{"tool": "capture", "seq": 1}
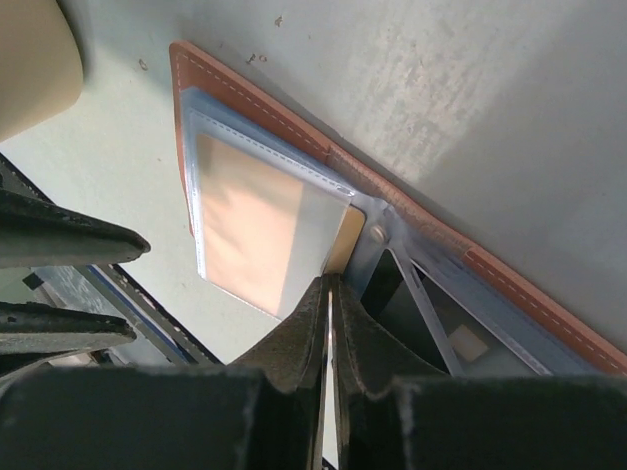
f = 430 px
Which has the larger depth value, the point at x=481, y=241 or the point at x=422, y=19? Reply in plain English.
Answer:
Seen from the camera, of the point at x=481, y=241 and the point at x=422, y=19 the further one is the point at x=481, y=241.
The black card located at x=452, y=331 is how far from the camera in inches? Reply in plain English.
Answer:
The photo places the black card located at x=452, y=331 at a depth of 4.3 in.
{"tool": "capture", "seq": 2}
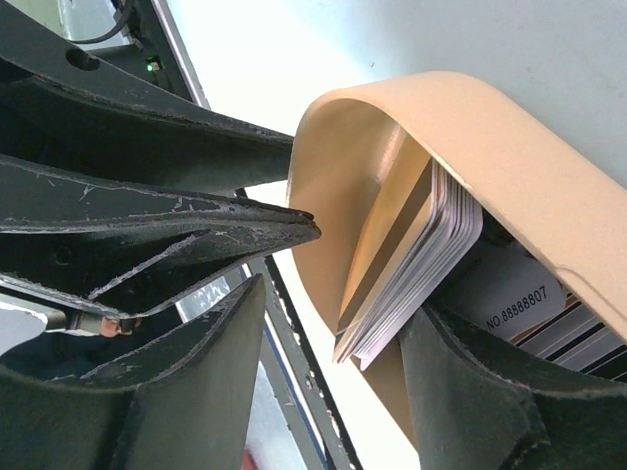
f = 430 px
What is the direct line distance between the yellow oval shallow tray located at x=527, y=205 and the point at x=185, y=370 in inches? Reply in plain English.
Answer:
The actual distance between the yellow oval shallow tray located at x=527, y=205 and the point at x=185, y=370 is close to 2.8 in.
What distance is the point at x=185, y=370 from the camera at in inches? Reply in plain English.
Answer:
The estimated depth of the point at x=185, y=370 from the camera is 2.9 in.
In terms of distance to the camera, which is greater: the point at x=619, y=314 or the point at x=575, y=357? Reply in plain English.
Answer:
Of the point at x=619, y=314 and the point at x=575, y=357, the one farther from the camera is the point at x=575, y=357.
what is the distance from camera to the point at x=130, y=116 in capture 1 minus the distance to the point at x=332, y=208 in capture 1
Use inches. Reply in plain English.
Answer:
The range offset of the point at x=130, y=116 in capture 1 beyond the point at x=332, y=208 in capture 1 is 2.4 in.
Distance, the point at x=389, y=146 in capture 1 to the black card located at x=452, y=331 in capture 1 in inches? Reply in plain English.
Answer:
Measured in 3D, the distance from the point at x=389, y=146 in capture 1 to the black card located at x=452, y=331 in capture 1 is 1.9 in.
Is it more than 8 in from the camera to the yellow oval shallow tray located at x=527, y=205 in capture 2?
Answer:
no
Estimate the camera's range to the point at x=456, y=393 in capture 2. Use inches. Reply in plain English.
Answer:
Measured from the camera, the point at x=456, y=393 in capture 2 is 3.1 in away.
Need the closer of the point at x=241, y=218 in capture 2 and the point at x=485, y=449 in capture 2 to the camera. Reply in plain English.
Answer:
Of the point at x=241, y=218 in capture 2 and the point at x=485, y=449 in capture 2, the one in front from the camera's view is the point at x=485, y=449 in capture 2.
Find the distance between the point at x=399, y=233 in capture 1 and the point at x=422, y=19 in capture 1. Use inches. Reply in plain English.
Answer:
The point at x=399, y=233 in capture 1 and the point at x=422, y=19 in capture 1 sit about 2.0 in from each other.
